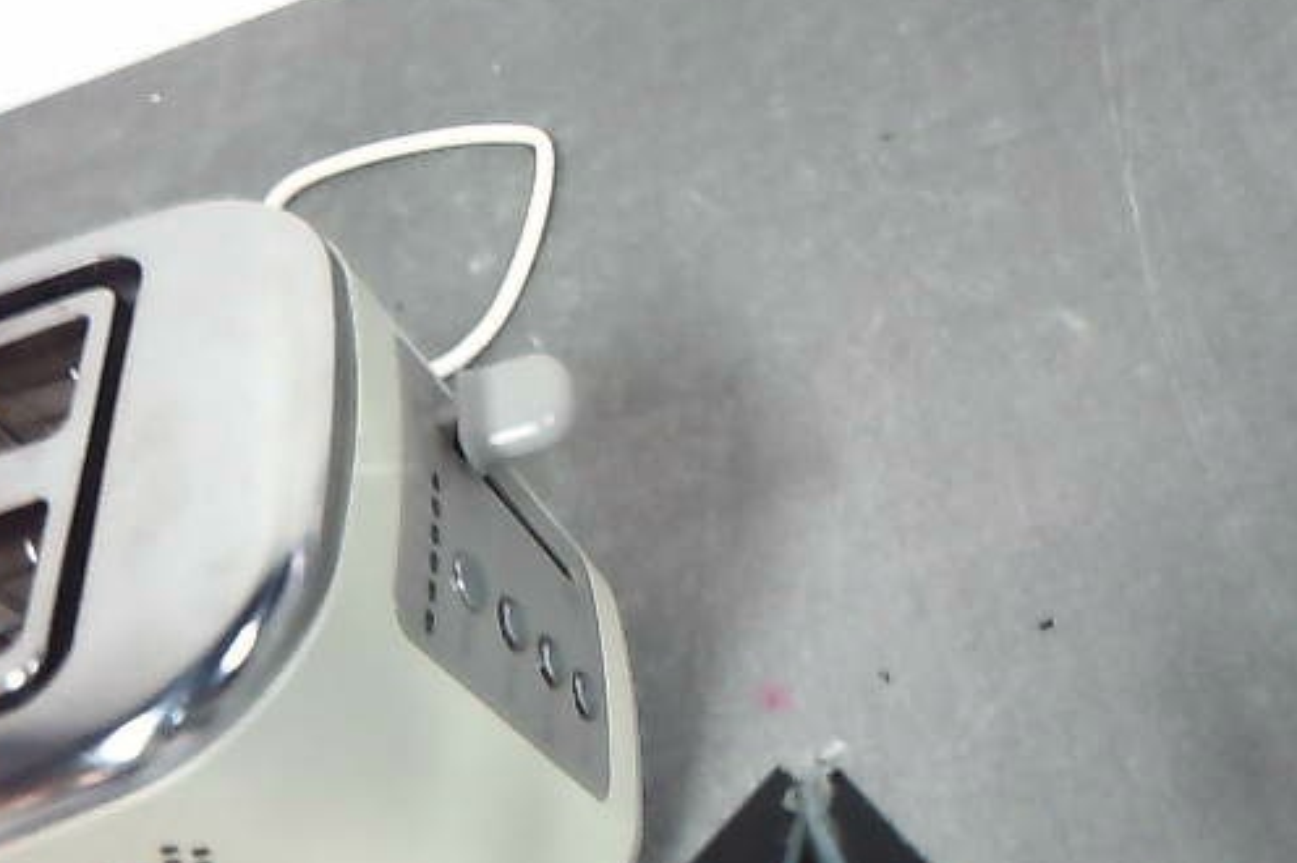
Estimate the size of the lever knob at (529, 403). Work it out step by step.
Real span: about 2.8 cm
Edge pixels: (459, 424), (574, 390)
Span in pixels = sqrt((574 - 459)^2 + (424 - 390)^2) = 120 px
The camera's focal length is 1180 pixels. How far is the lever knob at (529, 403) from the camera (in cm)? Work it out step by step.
Distance = focal length * real span / span in pixels = 1180 * 2.8 / 120 = 27.5 cm
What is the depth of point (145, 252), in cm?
26.6
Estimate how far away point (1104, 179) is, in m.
0.456
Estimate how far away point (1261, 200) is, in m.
0.431
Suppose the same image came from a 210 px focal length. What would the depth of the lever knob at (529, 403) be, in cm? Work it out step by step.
Distance = focal length * real span / span in pixels = 210 * 2.8 / 120 = 4.9 cm
